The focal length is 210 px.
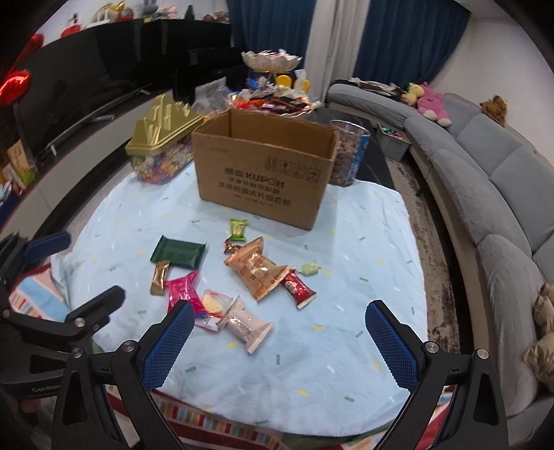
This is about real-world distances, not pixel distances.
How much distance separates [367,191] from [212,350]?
46.9 centimetres

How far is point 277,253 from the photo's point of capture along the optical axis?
34.8 cm

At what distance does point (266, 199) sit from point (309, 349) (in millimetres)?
245

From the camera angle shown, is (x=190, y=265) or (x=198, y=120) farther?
(x=198, y=120)

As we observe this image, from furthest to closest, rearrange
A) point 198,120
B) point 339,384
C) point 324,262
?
point 198,120
point 324,262
point 339,384

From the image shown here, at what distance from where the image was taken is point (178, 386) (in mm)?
199

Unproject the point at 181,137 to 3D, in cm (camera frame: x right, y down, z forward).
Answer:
(-22.9, -23.6, 42.1)

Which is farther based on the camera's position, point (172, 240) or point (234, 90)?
point (234, 90)

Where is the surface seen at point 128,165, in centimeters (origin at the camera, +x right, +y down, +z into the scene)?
(-108.4, -52.0, 118.1)

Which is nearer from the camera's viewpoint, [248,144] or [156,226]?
[248,144]

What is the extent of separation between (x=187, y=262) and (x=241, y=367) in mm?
175

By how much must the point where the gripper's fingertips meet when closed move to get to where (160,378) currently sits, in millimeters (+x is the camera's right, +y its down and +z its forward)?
(-52, 23, -64)

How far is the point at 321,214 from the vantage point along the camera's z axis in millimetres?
419

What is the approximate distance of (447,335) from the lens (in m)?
0.640

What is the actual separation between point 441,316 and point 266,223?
34.88 inches

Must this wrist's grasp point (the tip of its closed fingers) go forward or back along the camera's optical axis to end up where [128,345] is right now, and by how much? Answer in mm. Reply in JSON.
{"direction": "back", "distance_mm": 67}

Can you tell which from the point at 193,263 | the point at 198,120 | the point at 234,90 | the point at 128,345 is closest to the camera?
the point at 128,345

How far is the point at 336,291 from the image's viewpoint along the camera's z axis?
12.36 inches

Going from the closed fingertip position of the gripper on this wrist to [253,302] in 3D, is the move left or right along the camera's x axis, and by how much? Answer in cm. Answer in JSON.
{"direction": "left", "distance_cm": 3.9}

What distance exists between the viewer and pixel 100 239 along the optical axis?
31.8 centimetres

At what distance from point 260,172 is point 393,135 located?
5.530ft

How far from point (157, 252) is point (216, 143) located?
20.1cm

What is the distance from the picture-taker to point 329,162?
27.3 centimetres

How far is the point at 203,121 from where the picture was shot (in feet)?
1.582

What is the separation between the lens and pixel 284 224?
38.9 centimetres

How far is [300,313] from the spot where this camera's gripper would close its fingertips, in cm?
17.4

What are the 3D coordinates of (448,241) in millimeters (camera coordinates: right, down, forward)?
(1017, 21, 997)
